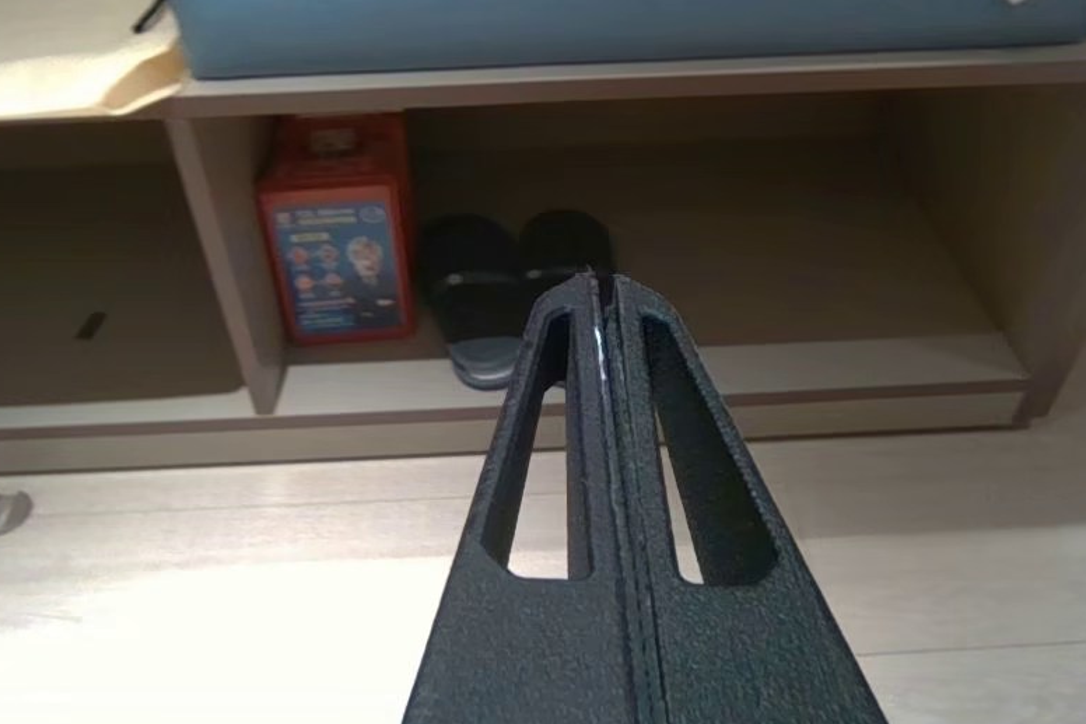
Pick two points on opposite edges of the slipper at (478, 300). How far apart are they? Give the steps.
Physical span ≈ 11.0 cm
Edge pixels: (433, 313), (530, 287)
Span in the image = √((530 − 433)² + (313 − 287)²) = 100 px
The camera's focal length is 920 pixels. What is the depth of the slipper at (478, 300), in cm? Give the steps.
Distance from the camera = focal length × physical span / span in the image = 920 × 11.0 / 100 = 101.2 cm
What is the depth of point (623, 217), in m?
1.15
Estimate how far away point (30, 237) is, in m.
1.14
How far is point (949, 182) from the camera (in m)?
1.08
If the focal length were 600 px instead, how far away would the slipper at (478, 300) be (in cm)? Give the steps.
Distance from the camera = focal length × physical span / span in the image = 600 × 11.0 / 100 = 66.0 cm
